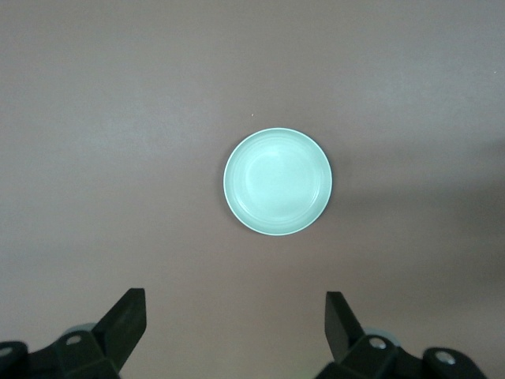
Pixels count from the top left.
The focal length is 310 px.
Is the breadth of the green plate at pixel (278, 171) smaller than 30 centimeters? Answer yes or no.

Yes.

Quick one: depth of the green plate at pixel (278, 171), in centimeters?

53.2 centimeters.

